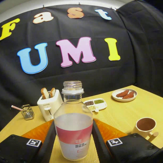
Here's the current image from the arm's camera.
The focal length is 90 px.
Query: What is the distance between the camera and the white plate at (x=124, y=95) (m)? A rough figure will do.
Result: 0.59m
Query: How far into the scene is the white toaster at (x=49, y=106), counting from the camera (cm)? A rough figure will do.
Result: 40cm
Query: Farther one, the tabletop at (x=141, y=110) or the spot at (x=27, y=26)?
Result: the spot at (x=27, y=26)
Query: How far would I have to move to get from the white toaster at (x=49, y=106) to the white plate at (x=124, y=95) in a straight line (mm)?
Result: 528mm
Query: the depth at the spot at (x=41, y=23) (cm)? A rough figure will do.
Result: 60cm
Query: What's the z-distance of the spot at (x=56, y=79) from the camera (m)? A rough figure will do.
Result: 0.74m
